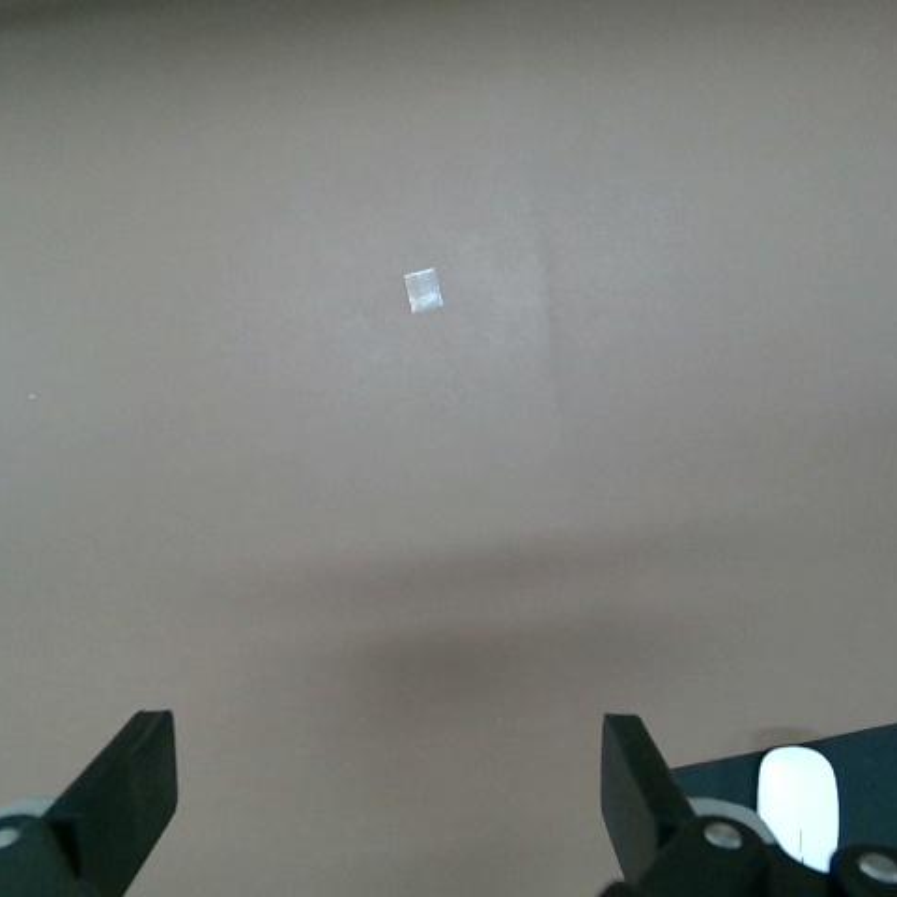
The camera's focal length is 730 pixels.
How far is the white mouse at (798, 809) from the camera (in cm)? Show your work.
Actual size ≈ 5.9 cm
Opposite edges: (757, 809), (838, 809)
Size in the image = 838 - 757 = 81 px
Depth = focal length × actual size / size in the image = 730 × 5.9 / 81 = 53.2 cm
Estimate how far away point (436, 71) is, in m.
0.53
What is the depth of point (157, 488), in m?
0.58
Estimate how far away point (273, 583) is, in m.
0.58
